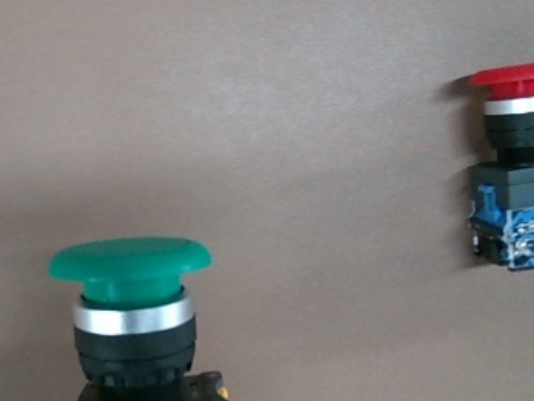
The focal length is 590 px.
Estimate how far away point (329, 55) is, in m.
0.238
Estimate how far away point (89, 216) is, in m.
0.245
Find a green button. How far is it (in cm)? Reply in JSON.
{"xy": [127, 271], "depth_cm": 13.2}
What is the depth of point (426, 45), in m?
0.238
